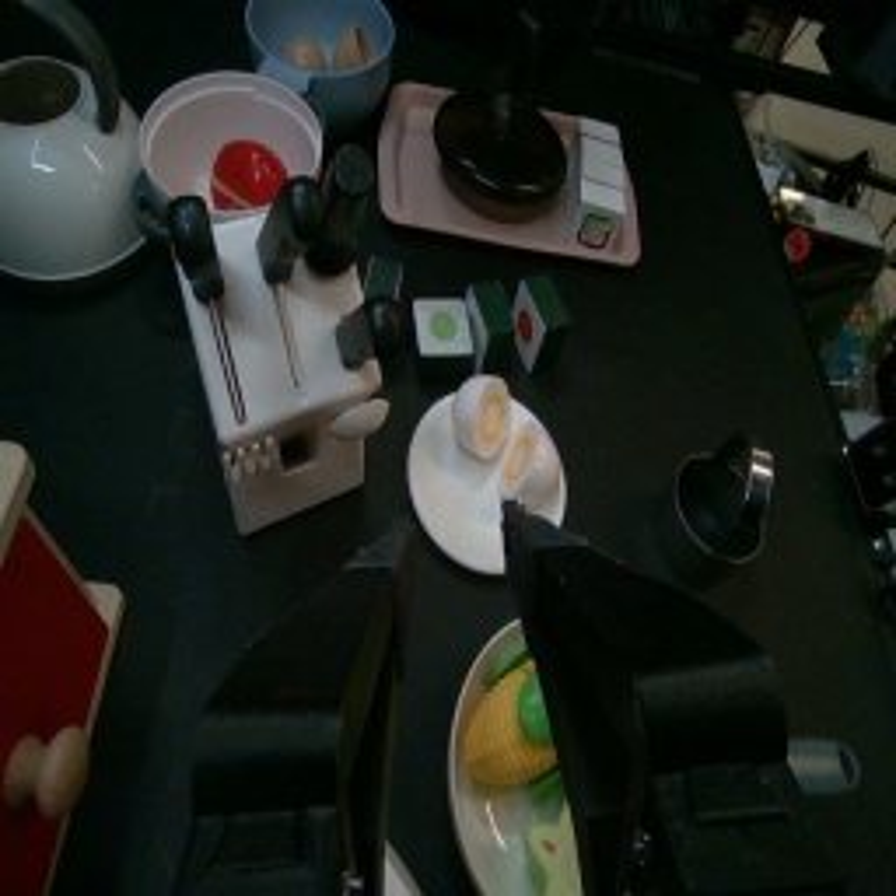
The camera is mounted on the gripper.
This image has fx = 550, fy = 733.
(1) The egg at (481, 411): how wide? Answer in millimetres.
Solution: Roughly 36 mm.
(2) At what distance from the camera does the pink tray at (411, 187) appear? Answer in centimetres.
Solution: The depth is 46.4 cm.
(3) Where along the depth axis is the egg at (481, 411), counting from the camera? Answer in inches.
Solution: Approximately 13.0 in.
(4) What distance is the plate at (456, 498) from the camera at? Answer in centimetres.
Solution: It's about 33.6 cm away.
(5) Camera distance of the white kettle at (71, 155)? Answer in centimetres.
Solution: Somewhere near 34.1 cm.
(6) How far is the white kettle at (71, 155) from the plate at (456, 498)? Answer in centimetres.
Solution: About 29.0 cm, straight-line.
